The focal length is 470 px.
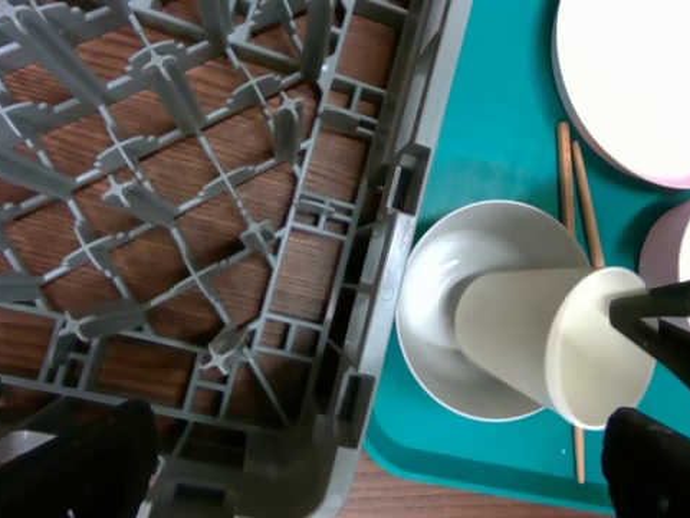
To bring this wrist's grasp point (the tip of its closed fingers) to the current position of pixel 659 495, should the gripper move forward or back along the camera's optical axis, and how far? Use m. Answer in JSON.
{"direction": "back", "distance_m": 0.021}

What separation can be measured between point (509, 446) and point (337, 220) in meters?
0.184

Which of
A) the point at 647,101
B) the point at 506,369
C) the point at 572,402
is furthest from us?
the point at 647,101

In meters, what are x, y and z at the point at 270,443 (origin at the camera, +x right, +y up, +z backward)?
(-0.038, -0.097, -0.249)

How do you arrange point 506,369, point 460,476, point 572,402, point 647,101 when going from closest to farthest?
point 572,402
point 506,369
point 460,476
point 647,101

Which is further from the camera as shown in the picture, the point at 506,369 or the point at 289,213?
the point at 289,213

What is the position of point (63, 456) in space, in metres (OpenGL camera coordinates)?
(-0.042, -0.029, -0.072)

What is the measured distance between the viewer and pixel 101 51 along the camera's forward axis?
0.271m

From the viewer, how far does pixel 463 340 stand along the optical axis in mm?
273

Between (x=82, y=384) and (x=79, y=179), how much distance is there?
10.6 centimetres

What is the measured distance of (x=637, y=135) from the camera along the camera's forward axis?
31.1 centimetres

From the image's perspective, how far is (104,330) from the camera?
7.97 inches

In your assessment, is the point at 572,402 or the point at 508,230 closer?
the point at 572,402

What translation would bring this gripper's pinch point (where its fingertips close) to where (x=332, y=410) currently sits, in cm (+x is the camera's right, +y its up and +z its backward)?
(-1.2, -3.2, -11.0)

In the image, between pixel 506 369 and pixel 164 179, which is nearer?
pixel 506 369

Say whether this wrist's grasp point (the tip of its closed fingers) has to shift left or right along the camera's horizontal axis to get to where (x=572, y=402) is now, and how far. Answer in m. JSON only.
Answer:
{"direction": "right", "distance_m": 0.095}

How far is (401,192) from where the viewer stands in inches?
8.15

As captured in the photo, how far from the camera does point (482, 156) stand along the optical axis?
0.979 ft

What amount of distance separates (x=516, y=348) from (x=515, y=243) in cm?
8.5

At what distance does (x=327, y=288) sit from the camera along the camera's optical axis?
280 millimetres

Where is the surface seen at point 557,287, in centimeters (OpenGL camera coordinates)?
(9.8, -1.3, -20.9)

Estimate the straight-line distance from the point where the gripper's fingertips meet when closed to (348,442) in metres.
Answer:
0.098

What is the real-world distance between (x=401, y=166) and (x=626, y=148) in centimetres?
20.1

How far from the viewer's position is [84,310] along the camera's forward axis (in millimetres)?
261

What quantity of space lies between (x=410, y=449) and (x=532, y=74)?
0.848ft

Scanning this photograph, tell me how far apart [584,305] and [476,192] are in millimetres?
114

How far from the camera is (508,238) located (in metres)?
0.277
